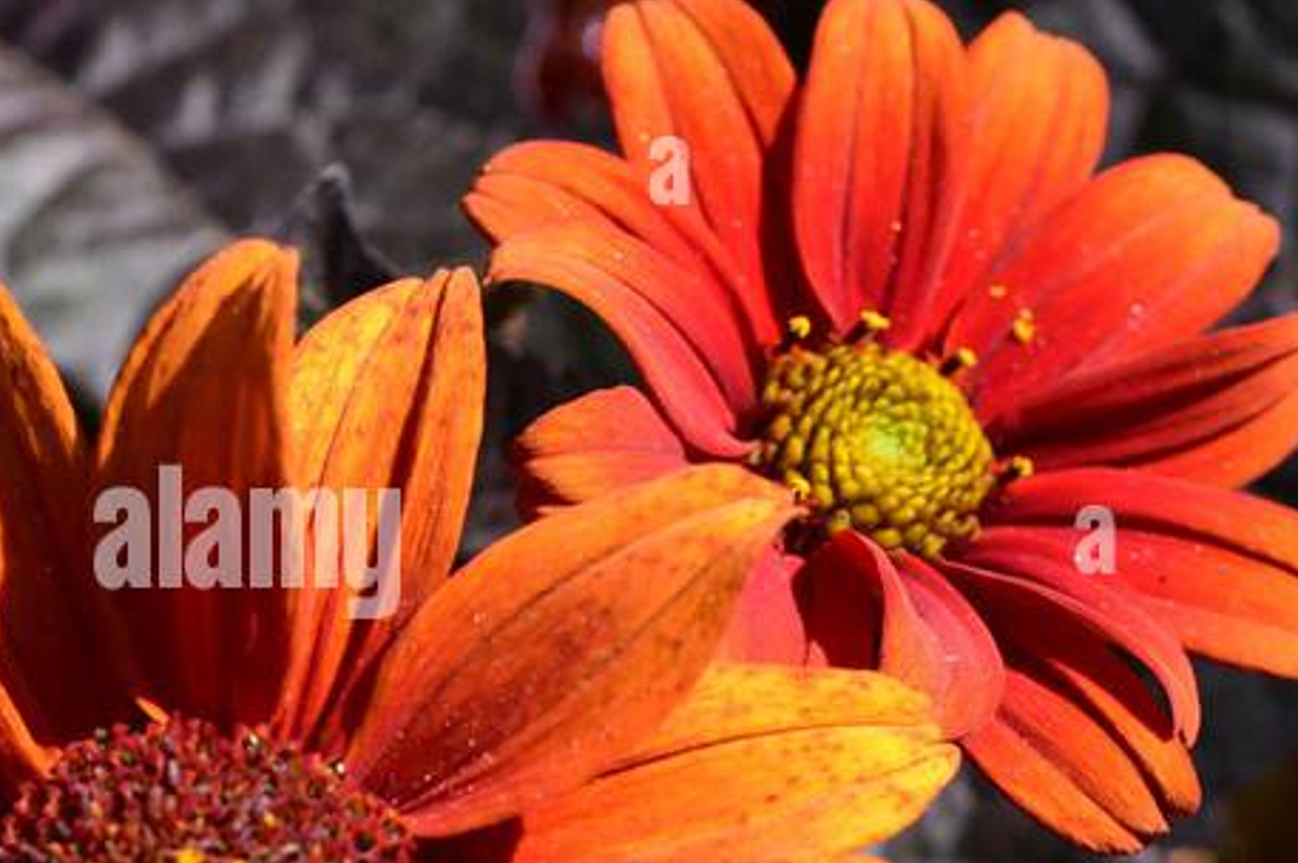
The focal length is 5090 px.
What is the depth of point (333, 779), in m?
0.231
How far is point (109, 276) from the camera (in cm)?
25.6
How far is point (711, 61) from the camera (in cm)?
23.7
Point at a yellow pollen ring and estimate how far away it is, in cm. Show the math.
Pixel: (876, 444)
Opposite edges: (762, 376), (984, 506)
Span in the image = √((984 − 762)² + (506 − 376)²) = 257 px
True span ≈ 1.2 cm
Depth = focal length × true span / span in the image = 5090 × 1.2 / 257 = 23.8 cm
